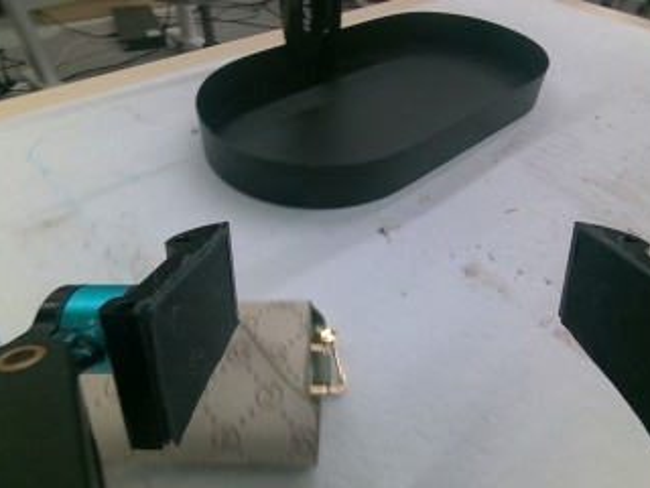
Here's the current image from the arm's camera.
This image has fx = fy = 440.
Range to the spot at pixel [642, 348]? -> 7.5 cm
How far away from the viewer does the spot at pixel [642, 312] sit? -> 7.5 cm
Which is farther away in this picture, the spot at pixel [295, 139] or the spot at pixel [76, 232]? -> The spot at pixel [295, 139]
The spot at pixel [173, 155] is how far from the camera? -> 28.9 cm
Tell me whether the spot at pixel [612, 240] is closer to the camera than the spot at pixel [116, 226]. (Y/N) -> Y
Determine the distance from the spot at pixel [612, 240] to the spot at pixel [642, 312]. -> 1.8 cm
